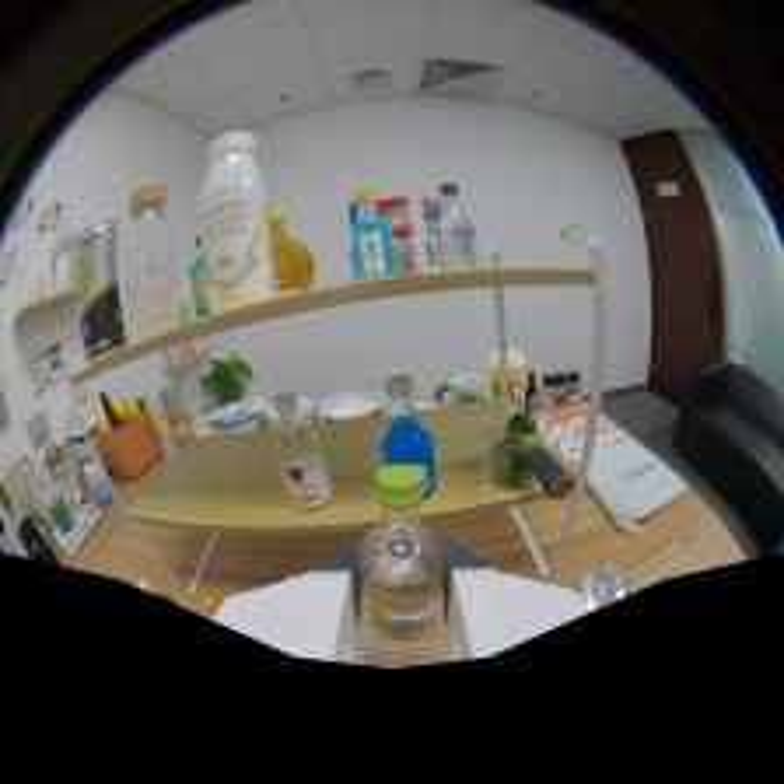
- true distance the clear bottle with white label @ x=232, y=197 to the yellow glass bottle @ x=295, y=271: 127 mm
